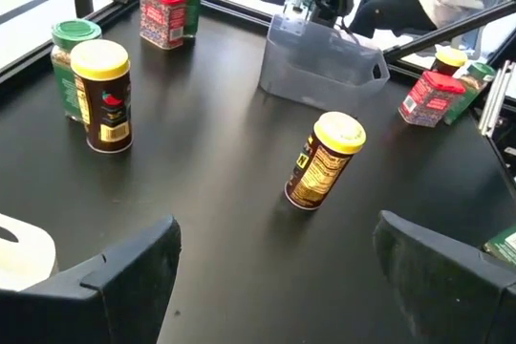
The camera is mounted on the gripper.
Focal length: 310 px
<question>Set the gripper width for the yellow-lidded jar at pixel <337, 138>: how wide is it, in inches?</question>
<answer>About 2.0in, judging by the image.</answer>
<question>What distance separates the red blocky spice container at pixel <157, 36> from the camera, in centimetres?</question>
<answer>60.6cm.</answer>
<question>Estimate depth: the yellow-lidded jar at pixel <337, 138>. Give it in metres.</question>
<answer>The yellow-lidded jar at pixel <337, 138> sits about 0.311m away.</answer>
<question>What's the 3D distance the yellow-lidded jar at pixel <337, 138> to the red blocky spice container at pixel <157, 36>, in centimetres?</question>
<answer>Best guess: 46.4cm.</answer>
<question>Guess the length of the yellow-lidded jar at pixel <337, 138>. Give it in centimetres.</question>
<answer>About 13.0cm, I think.</answer>
